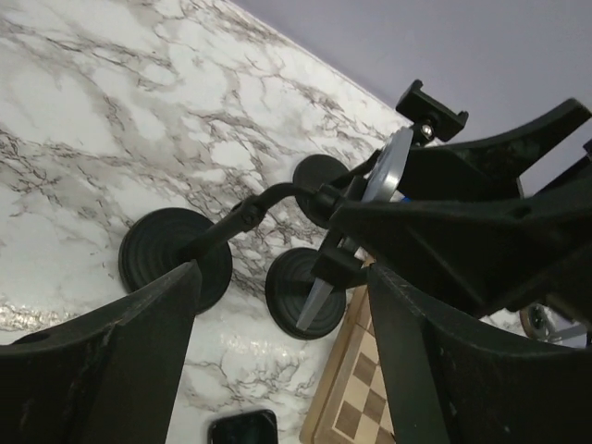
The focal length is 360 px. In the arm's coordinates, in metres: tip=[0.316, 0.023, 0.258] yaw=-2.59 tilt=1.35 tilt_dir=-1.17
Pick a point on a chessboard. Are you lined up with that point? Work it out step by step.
Chessboard: pixel (348, 413)
Where the gripper would land if lowered straight down: (144, 336)
Error right in the image: about 0.225 m
Error up in the image: about -0.070 m
Image right, in the arm's axes = (cos(yaw), sin(yaw)) = (cos(-2.59), sin(-2.59)) = (-0.852, -0.524)
Image up, in the arm's axes = (-sin(yaw), cos(yaw)) = (0.524, -0.852)
Move = error right * image right + error up * image up = 0.225 * (-0.852, -0.524) + (-0.070) * (0.524, -0.852) = (-0.228, -0.058) m
Goal = tip + move = (0.316, 0.023) + (-0.228, -0.058) = (0.088, -0.035) m
Length of the move = sqrt((-0.228)^2 + (-0.058)^2) = 0.235 m
Lined up (within 0.02 m)? 0.235 >= 0.02, so no
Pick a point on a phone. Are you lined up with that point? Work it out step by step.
Phone: pixel (252, 427)
Where the gripper would land if lowered straight down: (144, 336)
Error right in the image: about 0.113 m
Error up in the image: about -0.079 m
Image right, in the arm's axes = (cos(yaw), sin(yaw)) = (cos(-2.59), sin(-2.59)) = (-0.852, -0.524)
Image up, in the arm's axes = (-sin(yaw), cos(yaw)) = (0.524, -0.852)
Move = error right * image right + error up * image up = 0.113 * (-0.852, -0.524) + (-0.079) * (0.524, -0.852) = (-0.138, 0.008) m
Goal = tip + move = (0.316, 0.023) + (-0.138, 0.008) = (0.178, 0.031) m
Length of the move = sqrt((-0.138)^2 + 0.008^2) = 0.138 m
Lined up (within 0.02 m)? 0.138 >= 0.02, so no
